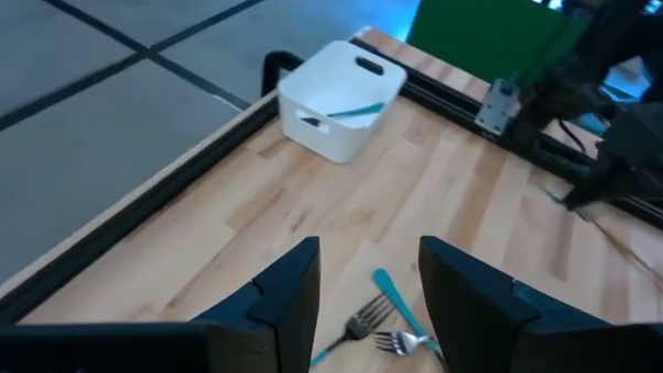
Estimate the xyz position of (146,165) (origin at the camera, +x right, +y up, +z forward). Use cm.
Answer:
(-76.8, 8.8, 148.6)

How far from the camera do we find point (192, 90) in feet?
6.021

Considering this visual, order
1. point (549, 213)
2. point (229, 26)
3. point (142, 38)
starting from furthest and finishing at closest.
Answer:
1. point (229, 26)
2. point (142, 38)
3. point (549, 213)

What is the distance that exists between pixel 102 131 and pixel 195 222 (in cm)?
143.1

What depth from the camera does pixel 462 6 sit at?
5.439 feet

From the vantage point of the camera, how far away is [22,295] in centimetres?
34.1

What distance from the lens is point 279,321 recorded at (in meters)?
0.059

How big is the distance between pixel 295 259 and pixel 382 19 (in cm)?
295.7

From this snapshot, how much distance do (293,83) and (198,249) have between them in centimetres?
28.0

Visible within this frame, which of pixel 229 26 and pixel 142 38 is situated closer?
pixel 142 38

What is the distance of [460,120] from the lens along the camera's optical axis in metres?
0.651

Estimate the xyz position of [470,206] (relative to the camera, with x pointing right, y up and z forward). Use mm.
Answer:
(210, -31, 533)

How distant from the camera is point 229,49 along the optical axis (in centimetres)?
212.5

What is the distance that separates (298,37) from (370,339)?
227.6 centimetres

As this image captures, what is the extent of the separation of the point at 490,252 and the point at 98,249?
48.4cm

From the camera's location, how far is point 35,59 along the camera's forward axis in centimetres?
177.9

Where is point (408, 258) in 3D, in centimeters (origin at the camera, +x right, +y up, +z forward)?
(10.0, -9.3, 45.9)

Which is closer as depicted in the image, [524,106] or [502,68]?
[524,106]

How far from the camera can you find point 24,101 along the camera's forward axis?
1.598 meters

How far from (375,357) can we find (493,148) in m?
0.432

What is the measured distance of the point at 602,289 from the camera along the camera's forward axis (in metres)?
0.479

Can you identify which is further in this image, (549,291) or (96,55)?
(96,55)

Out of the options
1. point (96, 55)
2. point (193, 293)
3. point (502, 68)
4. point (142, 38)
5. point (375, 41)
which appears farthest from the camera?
point (142, 38)
